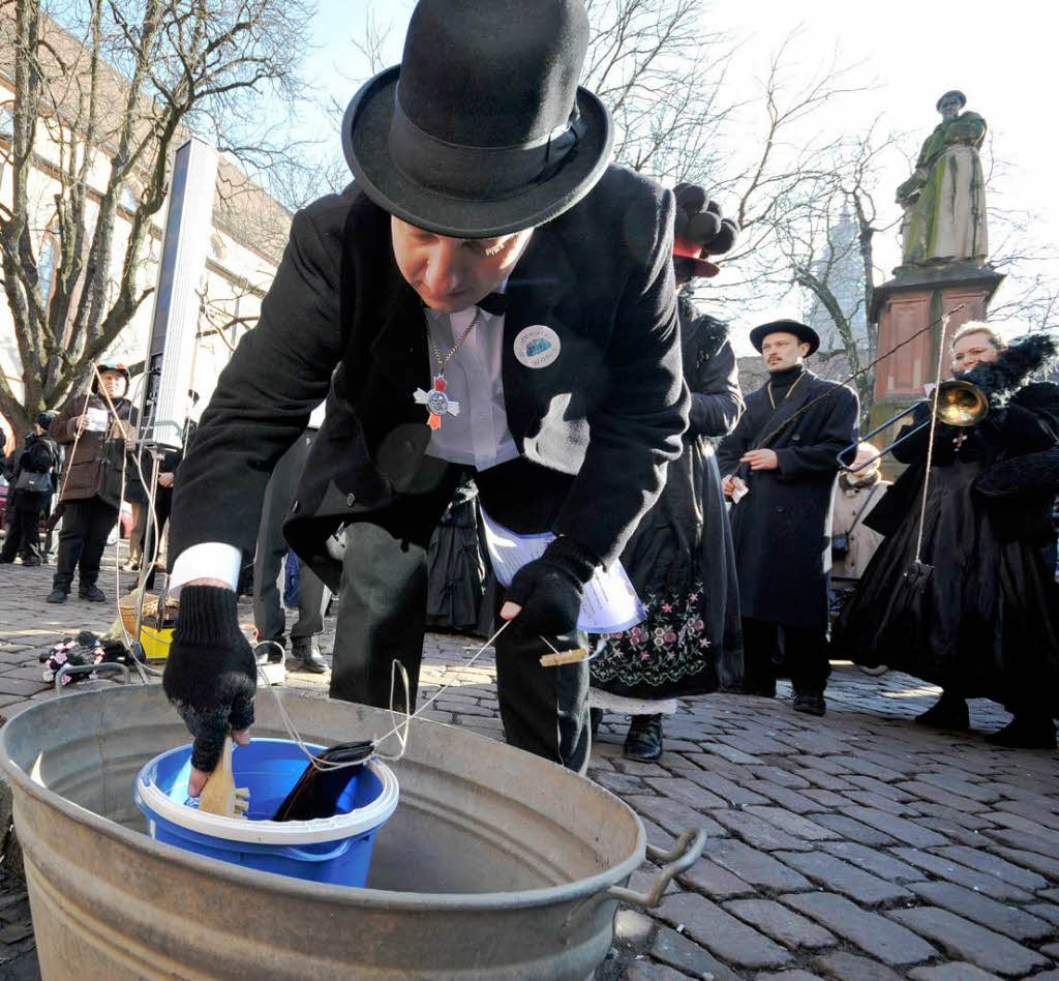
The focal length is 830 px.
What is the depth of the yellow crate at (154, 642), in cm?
394.1
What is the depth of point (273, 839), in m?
1.129
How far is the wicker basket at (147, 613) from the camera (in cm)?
409.8
